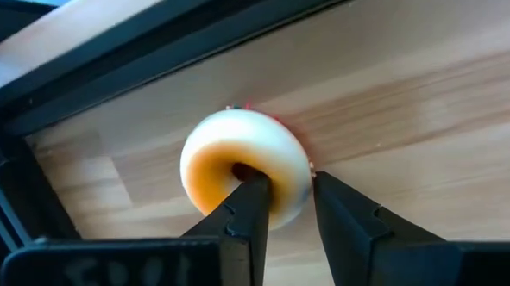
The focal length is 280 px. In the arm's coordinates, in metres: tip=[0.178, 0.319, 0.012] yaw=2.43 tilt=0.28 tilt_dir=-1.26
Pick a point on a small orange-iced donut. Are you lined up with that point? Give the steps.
Small orange-iced donut: pixel (265, 149)
Spot straight below the gripper: (294, 181)
Offset right in the picture ≈ -0.010 m
Offset up in the picture ≈ 0.014 m
Picture right, in the arm's axes = (cos(yaw), sin(yaw)) = (cos(2.43), sin(2.43)) = (-0.757, 0.653)
Picture up, in the arm's axes = (-sin(yaw), cos(yaw)) = (-0.653, -0.757)
Move = offset right * picture right + offset up * picture up = -0.010 * (-0.757, 0.653) + 0.014 * (-0.653, -0.757) = (-0.002, -0.017) m
Target = tip + move = (0.178, 0.319) + (-0.002, -0.017) = (0.176, 0.302) m
Distance to move = sqrt((-0.002)^2 + (-0.017)^2) = 0.017 m
Lined up (within 0.02 m)? 0.017 < 0.02, so yes
